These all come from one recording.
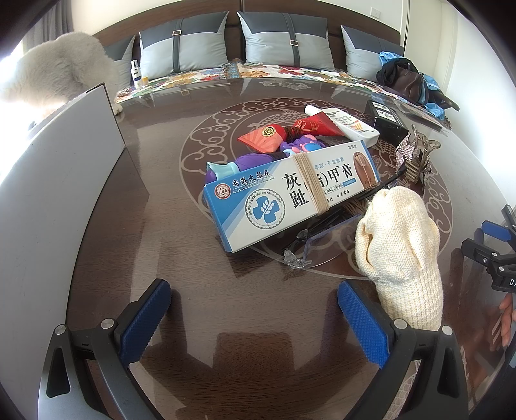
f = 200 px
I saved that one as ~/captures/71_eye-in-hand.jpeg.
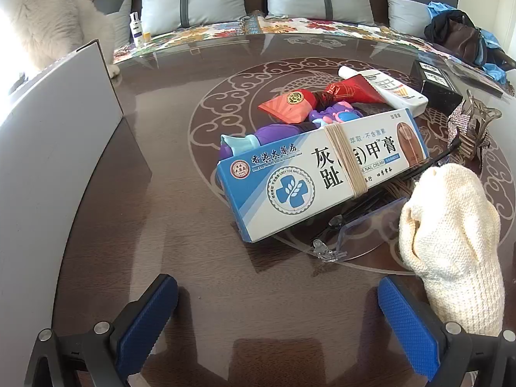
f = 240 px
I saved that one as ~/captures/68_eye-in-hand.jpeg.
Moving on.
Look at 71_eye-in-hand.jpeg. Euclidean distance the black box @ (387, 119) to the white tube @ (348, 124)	6.9 centimetres
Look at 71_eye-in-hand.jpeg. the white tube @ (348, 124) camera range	21.6 centimetres
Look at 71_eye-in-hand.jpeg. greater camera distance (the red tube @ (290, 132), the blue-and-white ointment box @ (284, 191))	The red tube
